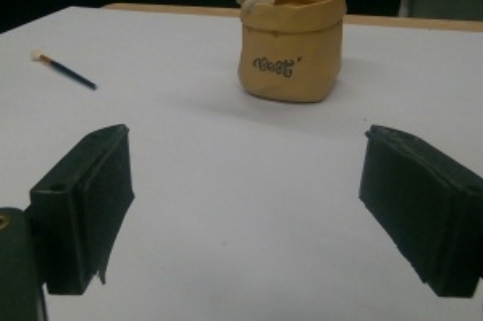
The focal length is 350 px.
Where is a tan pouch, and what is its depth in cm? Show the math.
Location: (288, 68)
Opposite edges: (243, 39), (342, 42)
Apparent size = √((342 − 243)² + (42 − 39)²) = 99 px
True size ≈ 7.3 cm
Distance = focal length × true size ÷ apparent size = 350 × 7.3 ÷ 99 = 25.8 cm
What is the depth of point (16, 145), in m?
0.282
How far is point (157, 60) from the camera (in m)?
0.393
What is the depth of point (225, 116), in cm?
27.7
